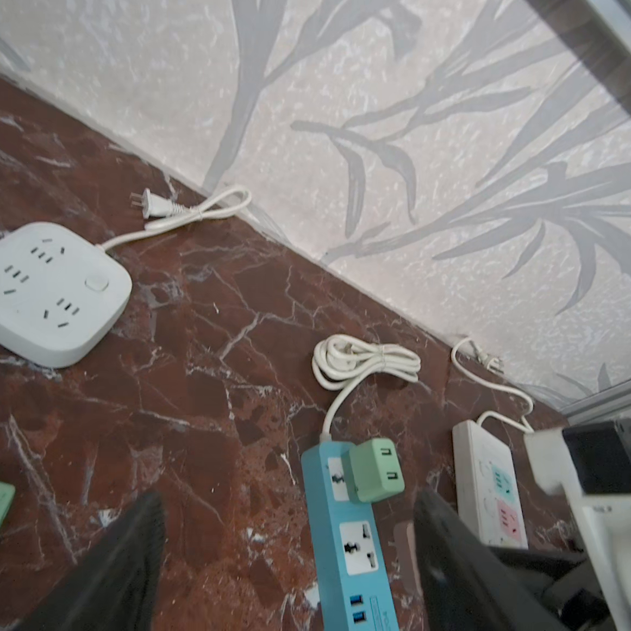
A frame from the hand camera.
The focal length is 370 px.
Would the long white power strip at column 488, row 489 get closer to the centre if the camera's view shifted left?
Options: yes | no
no
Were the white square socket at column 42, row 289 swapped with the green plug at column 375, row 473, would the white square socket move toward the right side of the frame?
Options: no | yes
yes
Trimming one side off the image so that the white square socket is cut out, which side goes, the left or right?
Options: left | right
left
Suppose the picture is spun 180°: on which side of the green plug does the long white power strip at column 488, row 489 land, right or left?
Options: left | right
left
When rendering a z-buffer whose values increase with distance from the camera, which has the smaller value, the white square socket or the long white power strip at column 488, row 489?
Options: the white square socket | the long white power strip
the white square socket
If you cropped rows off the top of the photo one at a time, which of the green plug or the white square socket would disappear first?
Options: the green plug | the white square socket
the white square socket
